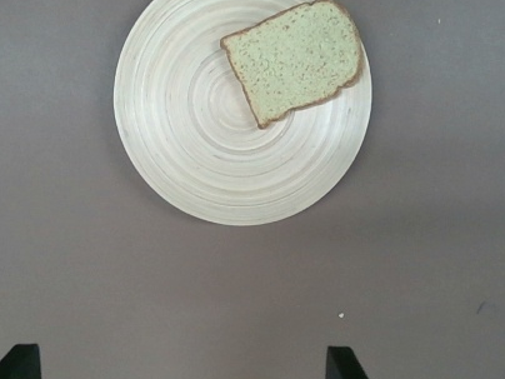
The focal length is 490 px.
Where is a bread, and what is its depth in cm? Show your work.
Pixel: (293, 61)
Endpoints: (242, 83), (357, 32)
Size in pixels = sqrt((357 - 242)^2 + (83 - 32)^2) = 126 px
Physical size ≈ 14.1 cm
Depth = focal length * physical size / size in pixels = 490 * 14.1 / 126 = 54.8 cm
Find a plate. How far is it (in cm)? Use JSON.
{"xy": [196, 149], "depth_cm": 60.7}
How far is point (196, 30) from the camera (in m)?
0.576
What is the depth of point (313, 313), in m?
0.658
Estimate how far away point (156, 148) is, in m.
0.597
